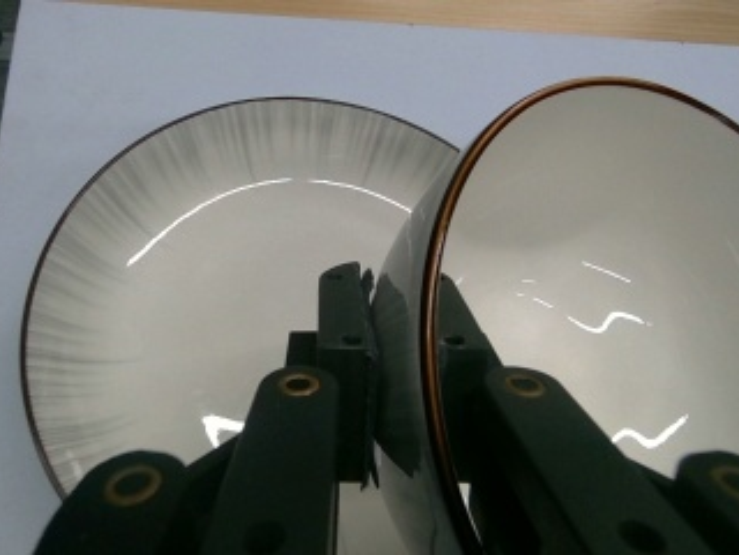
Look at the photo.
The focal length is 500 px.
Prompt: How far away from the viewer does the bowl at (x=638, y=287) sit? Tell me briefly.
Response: Close to 4.8 inches.

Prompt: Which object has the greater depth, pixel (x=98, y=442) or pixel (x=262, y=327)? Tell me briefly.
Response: Pixel (x=262, y=327) lies farther out.

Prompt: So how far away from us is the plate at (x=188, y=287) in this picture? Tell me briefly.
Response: It's roughly 7.0 inches from the lens.

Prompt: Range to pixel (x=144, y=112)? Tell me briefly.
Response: The depth is 8.5 inches.

